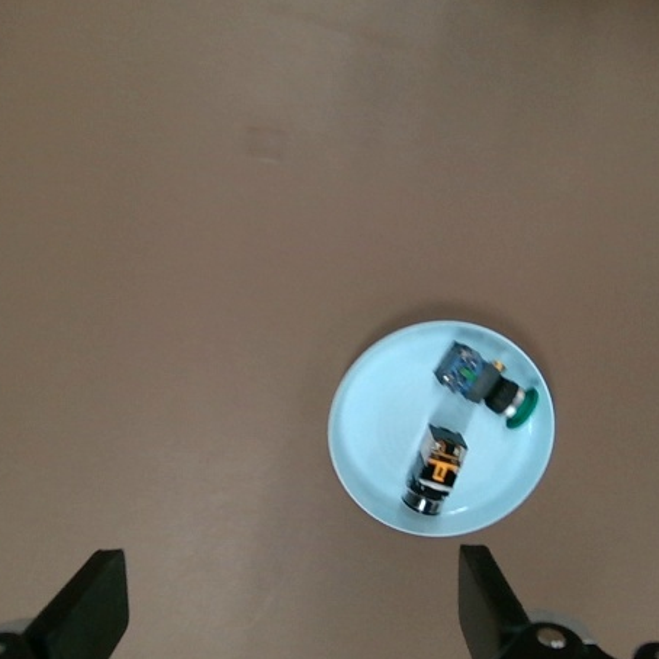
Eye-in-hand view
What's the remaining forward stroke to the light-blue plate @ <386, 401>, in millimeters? 304 mm
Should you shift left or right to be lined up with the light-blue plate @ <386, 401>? right
